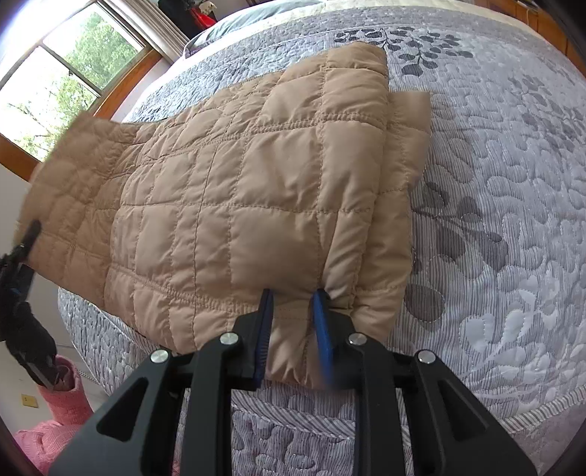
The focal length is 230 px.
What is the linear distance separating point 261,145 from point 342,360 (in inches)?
4.74

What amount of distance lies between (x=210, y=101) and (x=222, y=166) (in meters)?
0.107

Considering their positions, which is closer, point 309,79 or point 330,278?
point 330,278

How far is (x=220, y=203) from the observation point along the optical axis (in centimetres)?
12.7

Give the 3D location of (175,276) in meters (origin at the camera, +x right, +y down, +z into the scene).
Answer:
(-0.078, 0.026, 0.136)

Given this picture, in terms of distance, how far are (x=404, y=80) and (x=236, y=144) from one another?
18.6 centimetres

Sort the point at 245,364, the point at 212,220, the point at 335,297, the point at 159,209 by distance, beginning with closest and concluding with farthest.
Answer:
the point at 245,364, the point at 335,297, the point at 212,220, the point at 159,209

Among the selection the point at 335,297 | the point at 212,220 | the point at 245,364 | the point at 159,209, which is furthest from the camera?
the point at 159,209

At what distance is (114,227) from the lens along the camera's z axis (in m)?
0.173

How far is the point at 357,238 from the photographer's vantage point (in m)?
0.103

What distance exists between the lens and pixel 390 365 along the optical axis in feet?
0.204

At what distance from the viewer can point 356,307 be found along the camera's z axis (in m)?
0.105

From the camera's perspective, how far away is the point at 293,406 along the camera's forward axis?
123mm

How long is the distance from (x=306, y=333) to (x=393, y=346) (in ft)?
0.185

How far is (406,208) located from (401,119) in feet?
0.201

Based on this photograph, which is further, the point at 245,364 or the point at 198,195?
the point at 198,195

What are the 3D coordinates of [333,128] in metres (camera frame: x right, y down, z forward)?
(0.022, -0.060, 0.113)

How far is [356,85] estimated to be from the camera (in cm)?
11.6

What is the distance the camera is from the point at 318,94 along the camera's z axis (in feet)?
0.414

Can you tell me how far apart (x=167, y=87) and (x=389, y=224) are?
0.691 meters

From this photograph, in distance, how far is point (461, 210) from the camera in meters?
0.121

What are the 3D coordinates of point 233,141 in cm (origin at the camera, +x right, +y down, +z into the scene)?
(-4.0, -6.5, 14.0)

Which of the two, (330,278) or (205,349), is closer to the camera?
(205,349)
